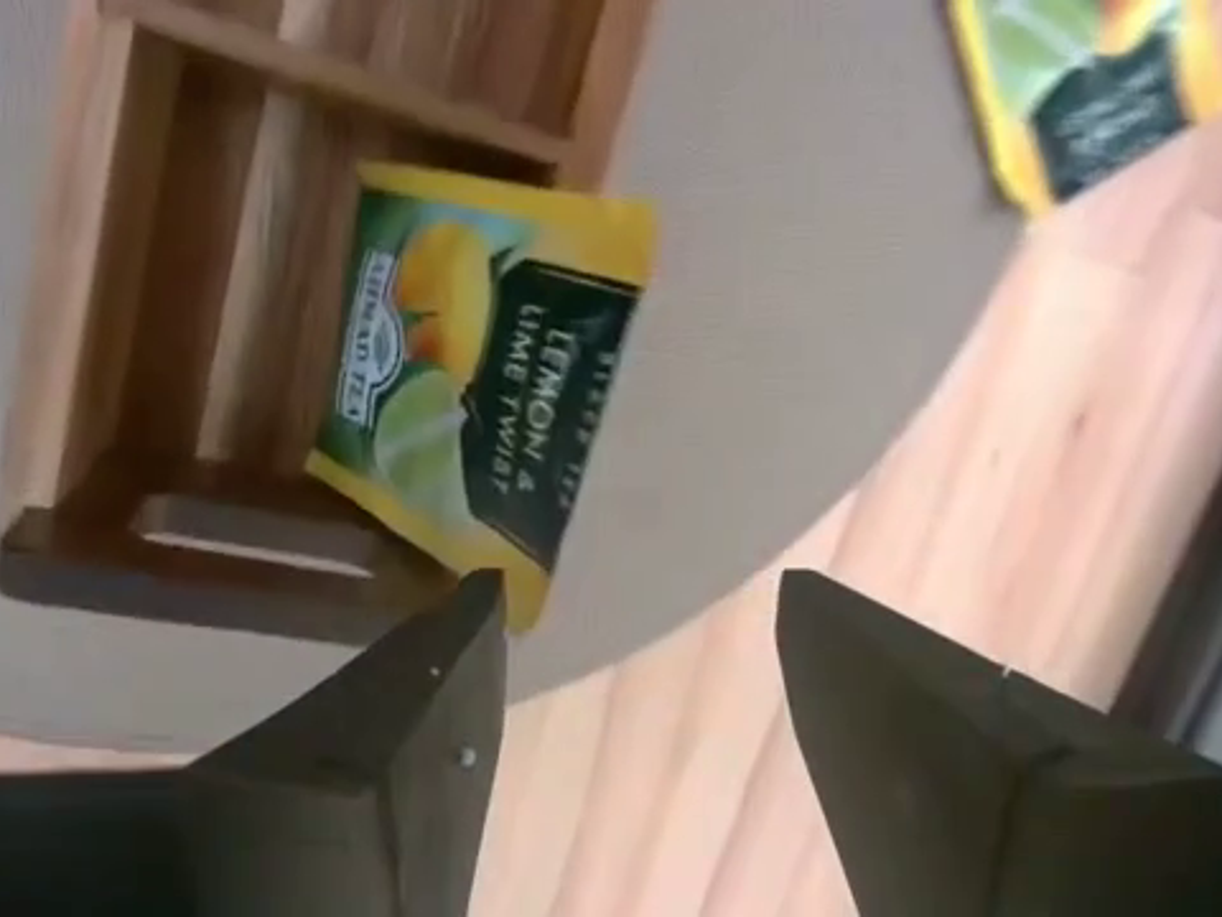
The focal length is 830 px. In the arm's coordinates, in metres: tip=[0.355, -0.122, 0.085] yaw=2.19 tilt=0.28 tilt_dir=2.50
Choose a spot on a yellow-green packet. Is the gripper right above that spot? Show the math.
Yellow-green packet: pixel (484, 380)
Where the gripper would land: (519, 435)
Gap right in the picture ≈ -0.016 m
Gap up in the picture ≈ 0.024 m
Picture right, in the arm's axes = (cos(yaw), sin(yaw)) = (cos(2.19), sin(2.19)) = (-0.580, 0.814)
Picture up, in the arm's axes = (-sin(yaw), cos(yaw)) = (-0.814, -0.580)
Move = gap right × picture right + gap up × picture up = -0.016 × (-0.580, 0.814) + 0.024 × (-0.814, -0.580) = (-0.010, -0.027) m
Target = tip + move = (0.355, -0.122) + (-0.010, -0.027) = (0.345, -0.149) m
Length of the move = √((-0.010)² + (-0.027)²) = 0.029 m
Lined up (within 0.02 m)? 0.029 ≥ 0.02, so no
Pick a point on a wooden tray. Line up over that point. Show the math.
Wooden tray: pixel (151, 306)
Where the gripper would land: (519, 435)
Gap right in the picture ≈ -0.074 m
Gap up in the picture ≈ 0.033 m
Picture right, in the arm's axes = (cos(yaw), sin(yaw)) = (cos(2.19), sin(2.19)) = (-0.580, 0.814)
Picture up, in the arm's axes = (-sin(yaw), cos(yaw)) = (-0.814, -0.580)
Move = gap right × picture right + gap up × picture up = -0.074 × (-0.580, 0.814) + 0.033 × (-0.814, -0.580) = (0.016, -0.079) m
Target = tip + move = (0.355, -0.122) + (0.016, -0.079) = (0.371, -0.201) m
Length of the move = √(0.016² + (-0.079)²) = 0.081 m
Lined up before the move (within 0.02 m)? 0.081 ≥ 0.02, so no
